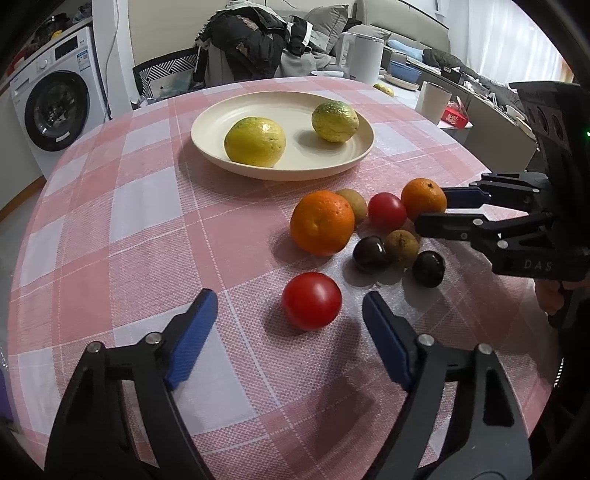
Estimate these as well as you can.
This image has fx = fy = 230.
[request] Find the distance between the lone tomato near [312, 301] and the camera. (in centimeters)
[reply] Close to 10.5 centimeters.
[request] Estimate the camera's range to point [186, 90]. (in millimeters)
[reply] Around 1308 millimeters.
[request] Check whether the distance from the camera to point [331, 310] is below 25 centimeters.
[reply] Yes
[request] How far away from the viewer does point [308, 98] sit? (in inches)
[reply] Around 11.0 inches.
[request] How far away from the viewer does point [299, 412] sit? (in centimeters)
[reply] Roughly 9.1 centimeters from the viewpoint.
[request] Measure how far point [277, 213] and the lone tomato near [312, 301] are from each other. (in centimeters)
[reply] Approximately 8.6 centimeters.
